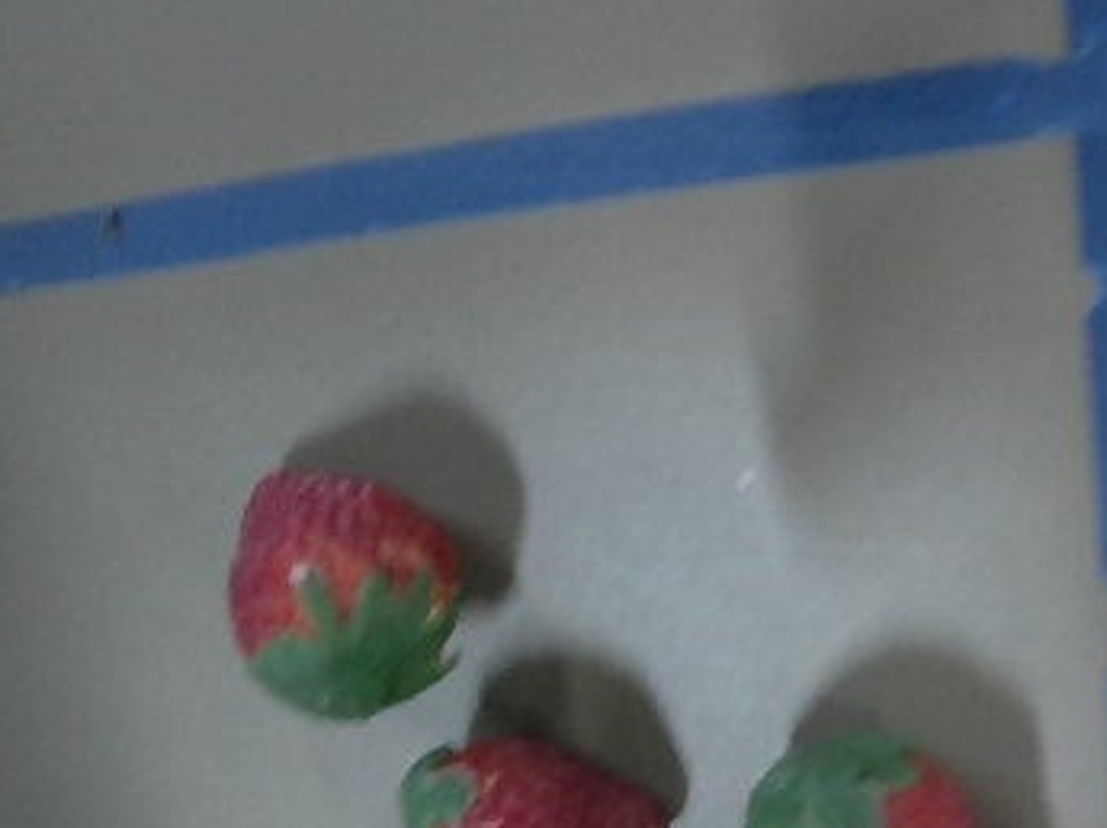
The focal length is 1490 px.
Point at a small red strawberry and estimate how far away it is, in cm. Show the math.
Position in the image: (344, 582)
Endpoints: (324, 713), (361, 478)
Apparent span = sqrt((361 - 324)^2 + (713 - 478)^2) = 238 px
True span ≈ 3.1 cm
Depth = focal length * true span / apparent span = 1490 * 3.1 / 238 = 19.4 cm
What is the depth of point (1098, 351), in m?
0.184
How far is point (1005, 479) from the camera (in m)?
0.192
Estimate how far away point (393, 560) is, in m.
0.195
